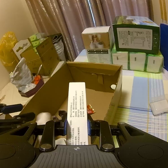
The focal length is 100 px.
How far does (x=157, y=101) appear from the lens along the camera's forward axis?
1.053ft

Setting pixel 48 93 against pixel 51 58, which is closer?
pixel 48 93

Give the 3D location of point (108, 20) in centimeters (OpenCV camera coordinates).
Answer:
(34.0, -86.4, 122.7)

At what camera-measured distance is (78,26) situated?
1434 millimetres

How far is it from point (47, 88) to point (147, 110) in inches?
13.93

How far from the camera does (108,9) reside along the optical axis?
1.09 m

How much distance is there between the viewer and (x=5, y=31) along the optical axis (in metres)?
1.14

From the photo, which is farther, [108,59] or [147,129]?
[108,59]

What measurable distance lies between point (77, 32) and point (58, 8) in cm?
49.5

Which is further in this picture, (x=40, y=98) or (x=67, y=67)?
(x=67, y=67)

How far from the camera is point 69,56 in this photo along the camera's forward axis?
1.77m

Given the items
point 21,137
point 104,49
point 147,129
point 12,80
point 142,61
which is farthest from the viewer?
point 12,80

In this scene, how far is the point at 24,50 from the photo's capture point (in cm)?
124.2

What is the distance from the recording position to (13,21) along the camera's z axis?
122.6 centimetres

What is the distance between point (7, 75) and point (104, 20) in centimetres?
165.4

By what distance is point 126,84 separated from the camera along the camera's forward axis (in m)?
0.42

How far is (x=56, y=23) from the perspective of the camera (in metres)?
1.45

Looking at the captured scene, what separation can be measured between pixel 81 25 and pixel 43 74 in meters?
0.92

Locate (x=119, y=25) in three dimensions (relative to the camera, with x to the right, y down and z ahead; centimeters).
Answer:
(14.7, -23.8, 36.2)

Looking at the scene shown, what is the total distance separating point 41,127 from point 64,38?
166.7 cm

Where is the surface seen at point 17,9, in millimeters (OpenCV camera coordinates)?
(-1114, -1344, 1214)

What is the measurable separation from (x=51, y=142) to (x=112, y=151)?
1.55 inches

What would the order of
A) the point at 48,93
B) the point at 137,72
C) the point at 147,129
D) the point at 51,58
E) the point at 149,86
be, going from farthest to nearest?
the point at 51,58, the point at 137,72, the point at 149,86, the point at 48,93, the point at 147,129
